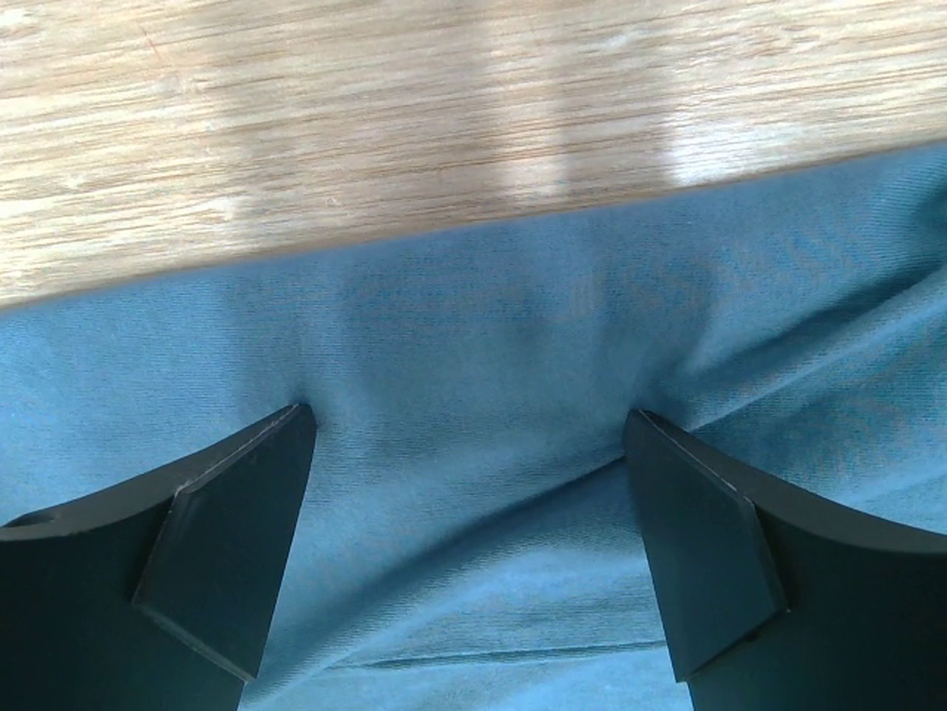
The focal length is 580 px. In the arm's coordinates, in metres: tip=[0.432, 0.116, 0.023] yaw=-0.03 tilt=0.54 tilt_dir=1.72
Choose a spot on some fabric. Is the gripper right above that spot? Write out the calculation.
Fabric: pixel (471, 366)
Spot straight below the gripper: (467, 416)
Gap right in the picture ≈ 0.002 m
Gap up in the picture ≈ 0.014 m
Picture right, in the arm's axes = (cos(yaw), sin(yaw)) = (cos(-0.03), sin(-0.03)) = (1.000, -0.030)
Picture up, in the arm's axes = (-sin(yaw), cos(yaw)) = (0.030, 1.000)
Move = gap right * picture right + gap up * picture up = 0.002 * (1.000, -0.030) + 0.014 * (0.030, 1.000) = (0.002, 0.014) m
Goal = tip + move = (0.432, 0.116) + (0.002, 0.014) = (0.434, 0.130) m
Distance to move = sqrt(0.002^2 + 0.014^2) = 0.014 m
Lined up (within 0.02 m)? 0.014 < 0.02, so yes
